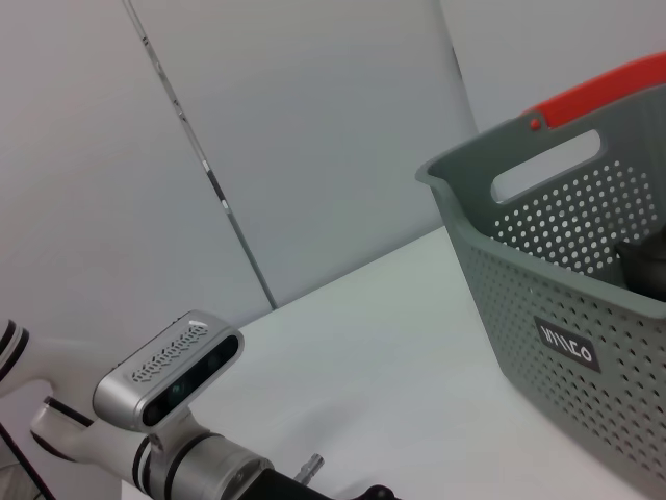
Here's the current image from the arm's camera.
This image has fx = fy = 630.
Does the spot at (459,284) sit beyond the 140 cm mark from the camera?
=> Nope.
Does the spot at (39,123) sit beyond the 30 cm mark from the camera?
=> Yep.
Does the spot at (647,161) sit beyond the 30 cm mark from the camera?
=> Yep.
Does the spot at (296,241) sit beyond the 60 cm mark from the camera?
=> Yep.
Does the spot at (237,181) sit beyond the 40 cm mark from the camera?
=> Yep.
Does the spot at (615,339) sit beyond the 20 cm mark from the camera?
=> Yep.
